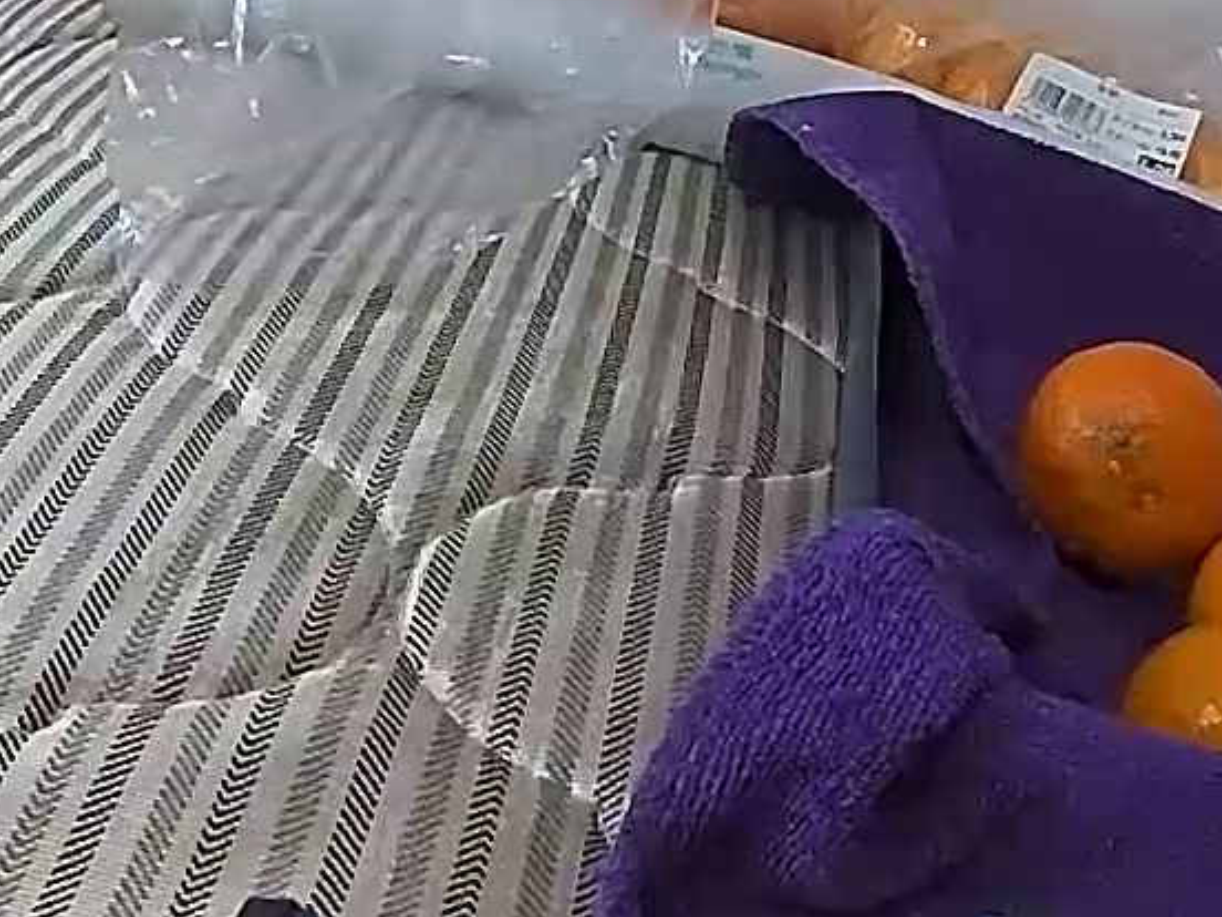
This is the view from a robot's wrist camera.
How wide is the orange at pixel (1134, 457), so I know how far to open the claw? Around 1.6 inches.
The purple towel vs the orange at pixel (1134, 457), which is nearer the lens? The purple towel.
